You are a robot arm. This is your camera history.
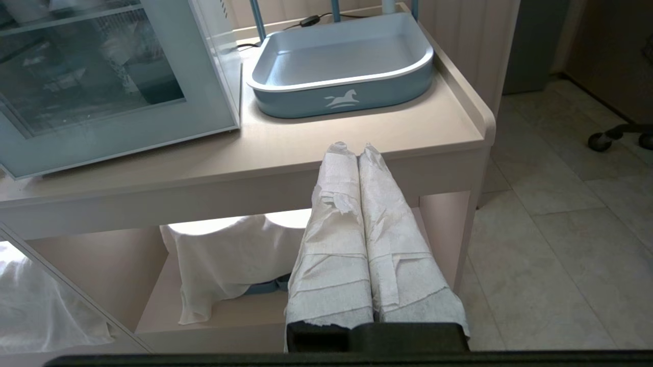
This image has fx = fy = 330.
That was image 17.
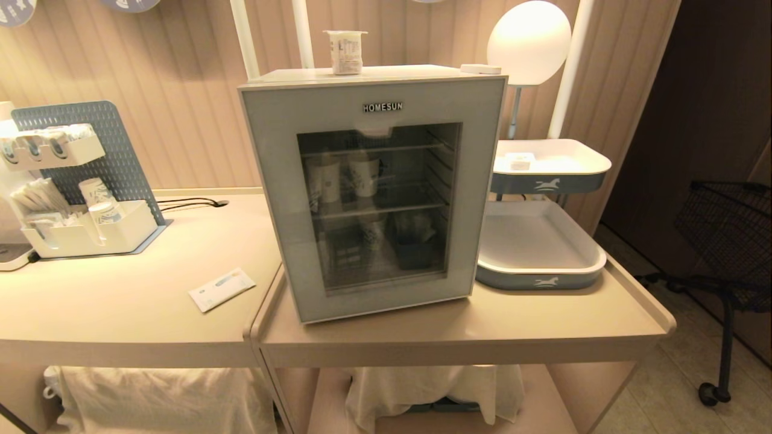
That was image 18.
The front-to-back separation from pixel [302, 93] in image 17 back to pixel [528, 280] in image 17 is 66.6cm.
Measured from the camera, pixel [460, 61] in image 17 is 107.9cm away.
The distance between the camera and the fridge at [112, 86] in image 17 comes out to 48.4cm.
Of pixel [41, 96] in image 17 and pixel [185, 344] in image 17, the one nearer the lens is pixel [41, 96] in image 17.
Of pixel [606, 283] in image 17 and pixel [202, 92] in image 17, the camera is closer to pixel [202, 92] in image 17.
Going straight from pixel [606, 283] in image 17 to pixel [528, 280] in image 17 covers 25.4cm.
